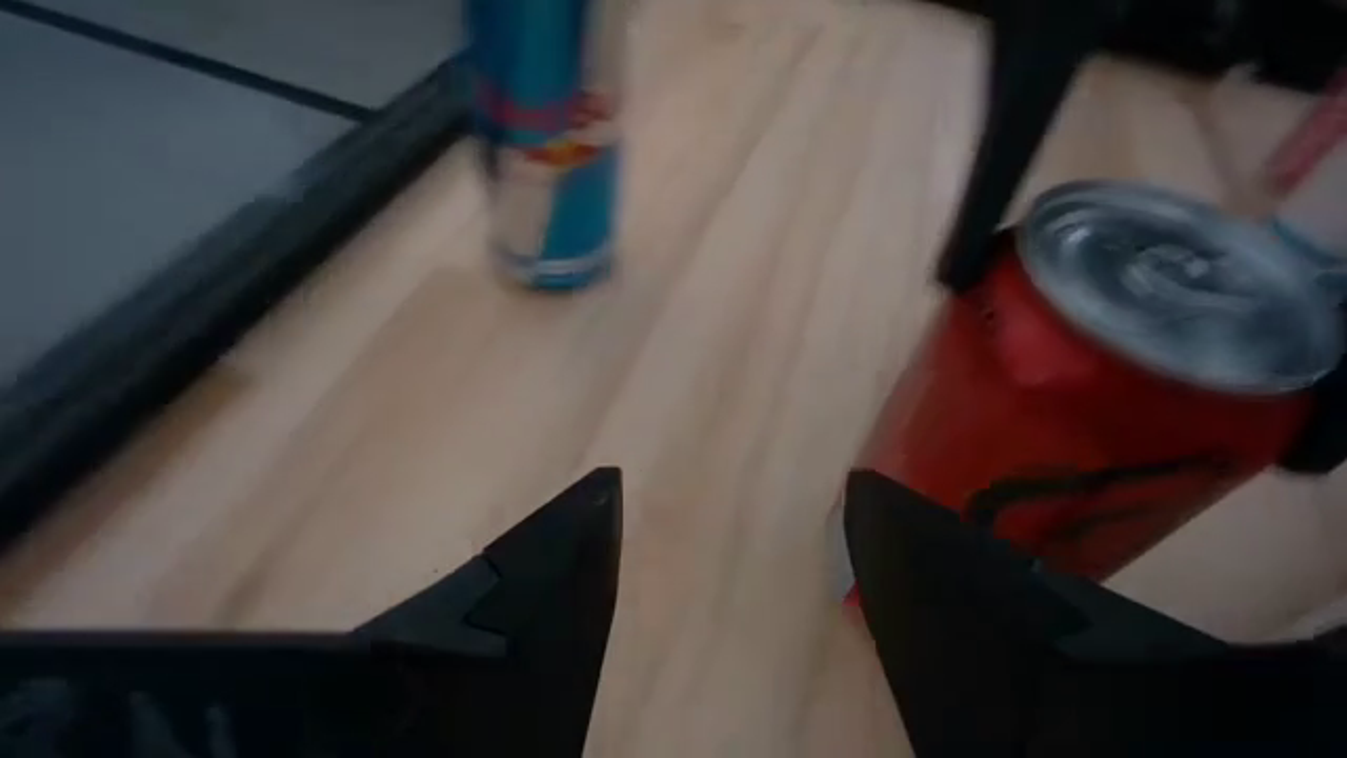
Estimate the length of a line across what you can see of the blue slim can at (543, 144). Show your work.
Actual size ≈ 4.7 cm
Edge pixels: (483, 144), (617, 144)
Size in the image = 617 - 483 = 134 px
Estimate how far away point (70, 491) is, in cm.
20.2
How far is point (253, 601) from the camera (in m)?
0.19
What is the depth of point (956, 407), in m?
0.14
